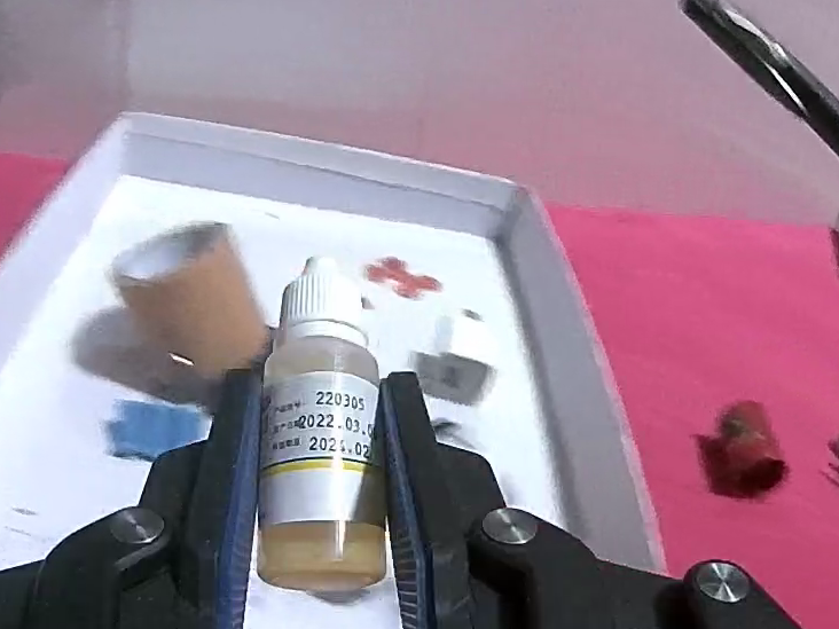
If the camera image is displayed rotated a half-turn, which side, left or right, would the bottle near (321, 429) be on relative to the tube?
a. right b. left
b.

First claim: the tube is not nearer the camera than the bottle near (321, 429). Second claim: the bottle near (321, 429) is not nearer the camera than the tube. Which is mistaken, the first claim or the second claim?
a. the second claim b. the first claim
a.

Suppose a tracker confused the two and placed the bottle near (321, 429) at the tube's location. In the image, is its error toward the right or left?
a. right b. left
b.

